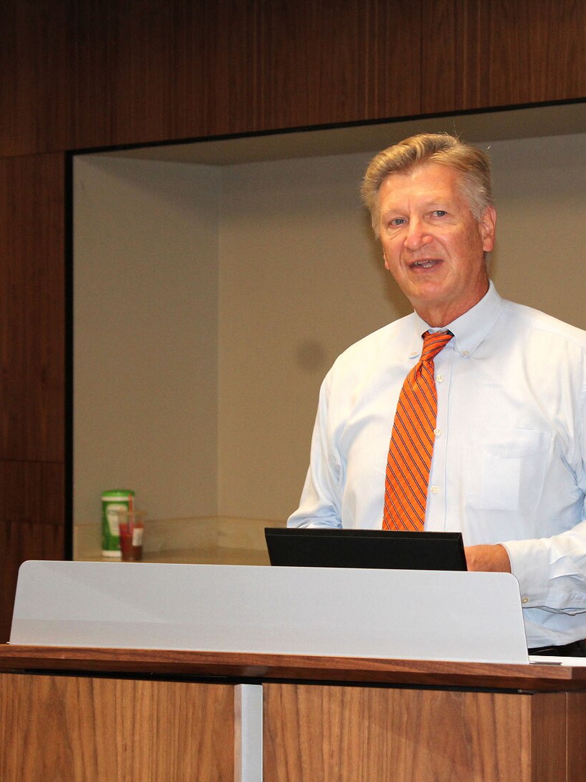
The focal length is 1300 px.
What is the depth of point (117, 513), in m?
4.76
